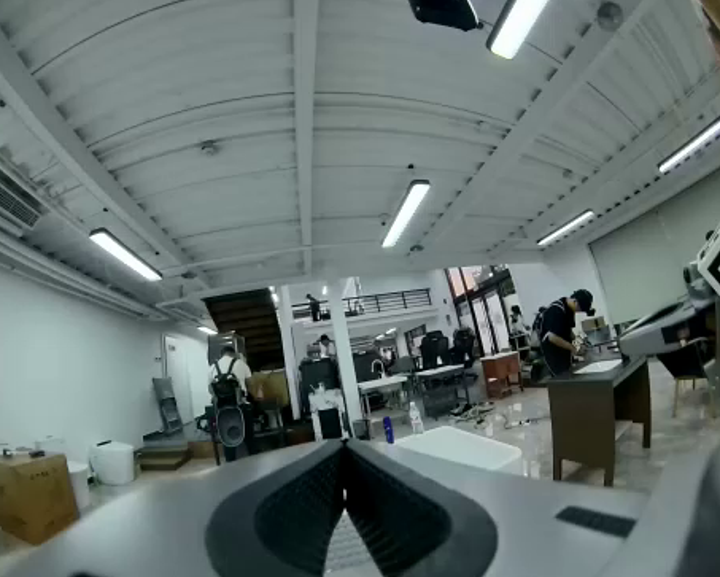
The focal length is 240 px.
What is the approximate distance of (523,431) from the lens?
2.084m

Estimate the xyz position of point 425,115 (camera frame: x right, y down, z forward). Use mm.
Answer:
(536, -1405, 1754)

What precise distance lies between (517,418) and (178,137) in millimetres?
4438

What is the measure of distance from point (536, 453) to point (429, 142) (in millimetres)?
2929

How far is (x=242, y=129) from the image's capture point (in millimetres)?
1520

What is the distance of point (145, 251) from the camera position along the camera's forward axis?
7.547 ft

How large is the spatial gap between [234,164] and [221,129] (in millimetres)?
354

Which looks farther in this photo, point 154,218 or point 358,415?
point 358,415

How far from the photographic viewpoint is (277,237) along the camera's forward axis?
9.704ft

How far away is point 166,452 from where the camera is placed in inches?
89.63

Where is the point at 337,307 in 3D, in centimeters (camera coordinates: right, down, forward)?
(-35.1, 30.0, 378.5)

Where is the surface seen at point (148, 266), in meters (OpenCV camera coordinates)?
(-2.342, -0.332, 2.133)

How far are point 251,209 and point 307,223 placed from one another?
0.616 m

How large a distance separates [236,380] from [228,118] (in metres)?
2.508

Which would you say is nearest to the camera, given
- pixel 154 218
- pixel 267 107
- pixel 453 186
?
pixel 267 107

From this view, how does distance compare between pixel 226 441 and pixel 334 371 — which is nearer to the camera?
pixel 226 441

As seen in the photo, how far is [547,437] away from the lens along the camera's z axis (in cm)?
178.3

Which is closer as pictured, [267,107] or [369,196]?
[267,107]

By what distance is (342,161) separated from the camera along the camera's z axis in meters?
2.081

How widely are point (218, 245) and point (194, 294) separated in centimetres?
129.9

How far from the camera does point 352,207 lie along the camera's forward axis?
2749mm

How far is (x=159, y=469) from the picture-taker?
202.2 centimetres

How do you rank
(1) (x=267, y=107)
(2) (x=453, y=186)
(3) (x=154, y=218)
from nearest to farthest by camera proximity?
(1) (x=267, y=107)
(3) (x=154, y=218)
(2) (x=453, y=186)
